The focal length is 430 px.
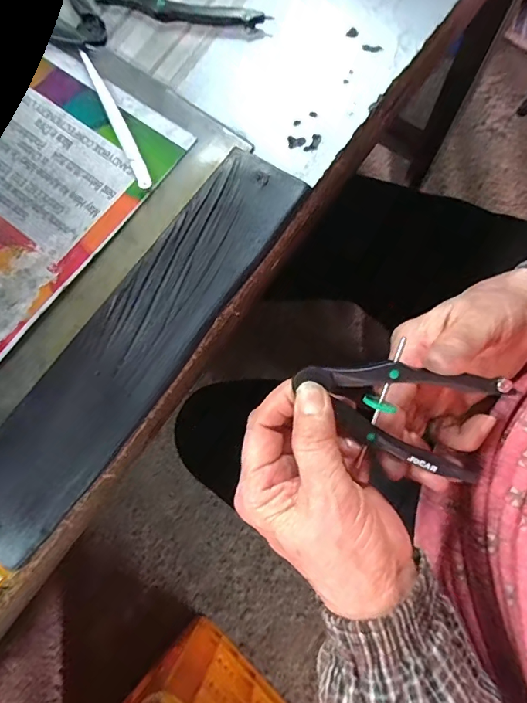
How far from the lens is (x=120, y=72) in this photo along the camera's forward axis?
262 mm

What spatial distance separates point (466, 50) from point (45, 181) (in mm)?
585

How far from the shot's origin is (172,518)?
2.719 ft

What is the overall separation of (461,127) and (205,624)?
1.171m

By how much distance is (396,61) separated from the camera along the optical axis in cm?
25.6

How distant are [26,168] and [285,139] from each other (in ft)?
0.488

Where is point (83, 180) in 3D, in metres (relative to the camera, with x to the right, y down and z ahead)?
(-0.101, -0.096, 0.244)

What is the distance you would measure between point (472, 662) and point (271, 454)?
150mm

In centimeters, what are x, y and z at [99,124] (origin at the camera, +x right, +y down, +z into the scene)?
(-9.5, -13.1, 25.1)

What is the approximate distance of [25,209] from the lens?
0.790 ft

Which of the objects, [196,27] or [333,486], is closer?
[333,486]

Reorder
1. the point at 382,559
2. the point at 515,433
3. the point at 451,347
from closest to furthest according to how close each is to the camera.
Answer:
the point at 382,559 → the point at 451,347 → the point at 515,433

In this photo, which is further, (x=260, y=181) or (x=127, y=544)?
(x=127, y=544)

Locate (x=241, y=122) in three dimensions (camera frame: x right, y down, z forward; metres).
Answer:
(-0.013, -0.132, 0.251)

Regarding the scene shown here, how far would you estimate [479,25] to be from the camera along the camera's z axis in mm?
535

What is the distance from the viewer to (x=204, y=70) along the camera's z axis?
0.262 metres

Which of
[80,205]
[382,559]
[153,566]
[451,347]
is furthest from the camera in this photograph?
[153,566]

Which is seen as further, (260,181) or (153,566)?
(153,566)

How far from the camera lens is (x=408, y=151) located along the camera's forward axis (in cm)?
73.1

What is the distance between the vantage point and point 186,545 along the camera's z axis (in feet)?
2.671

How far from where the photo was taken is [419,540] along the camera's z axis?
322 millimetres

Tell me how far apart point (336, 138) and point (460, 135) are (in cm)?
94.7

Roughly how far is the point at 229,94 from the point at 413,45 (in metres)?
0.112
